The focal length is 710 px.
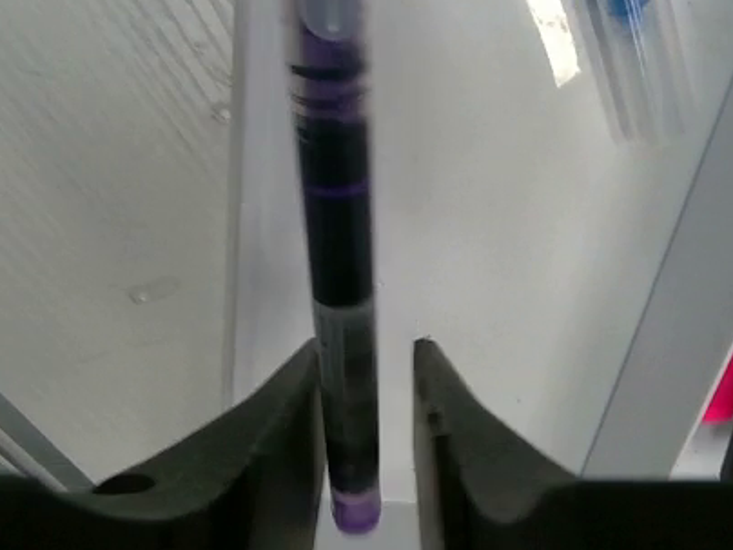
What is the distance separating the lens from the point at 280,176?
16.6 centimetres

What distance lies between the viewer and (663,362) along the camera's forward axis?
0.586 feet

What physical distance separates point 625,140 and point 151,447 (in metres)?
0.159

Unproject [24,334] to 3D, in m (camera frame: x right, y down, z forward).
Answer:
(-0.092, 0.016, 0.194)

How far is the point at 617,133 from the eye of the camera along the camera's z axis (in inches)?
6.43

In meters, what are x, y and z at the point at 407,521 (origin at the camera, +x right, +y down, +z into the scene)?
(0.013, 0.077, 0.220)

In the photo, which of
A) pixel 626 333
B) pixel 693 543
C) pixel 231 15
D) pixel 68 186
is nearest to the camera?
pixel 693 543

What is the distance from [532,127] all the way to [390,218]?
40 mm

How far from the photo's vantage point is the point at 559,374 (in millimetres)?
201

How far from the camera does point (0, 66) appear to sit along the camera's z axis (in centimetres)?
15.7

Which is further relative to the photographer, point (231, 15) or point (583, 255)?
point (583, 255)

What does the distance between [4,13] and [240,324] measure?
0.087 meters

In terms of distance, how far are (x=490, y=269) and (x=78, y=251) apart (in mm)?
104

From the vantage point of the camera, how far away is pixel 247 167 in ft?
0.542

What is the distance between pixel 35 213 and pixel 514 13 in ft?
0.399

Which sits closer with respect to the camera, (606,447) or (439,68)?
(439,68)

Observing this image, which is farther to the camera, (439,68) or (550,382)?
(550,382)

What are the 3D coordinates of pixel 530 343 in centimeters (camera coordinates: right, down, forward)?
(4.6, 1.9, 19.5)

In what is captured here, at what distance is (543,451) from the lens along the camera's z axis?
0.085 meters

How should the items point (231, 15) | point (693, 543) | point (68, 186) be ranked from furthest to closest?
point (68, 186)
point (231, 15)
point (693, 543)

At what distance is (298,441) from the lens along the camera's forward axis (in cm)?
11.7

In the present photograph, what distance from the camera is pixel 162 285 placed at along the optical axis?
187mm

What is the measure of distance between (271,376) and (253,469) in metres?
0.033
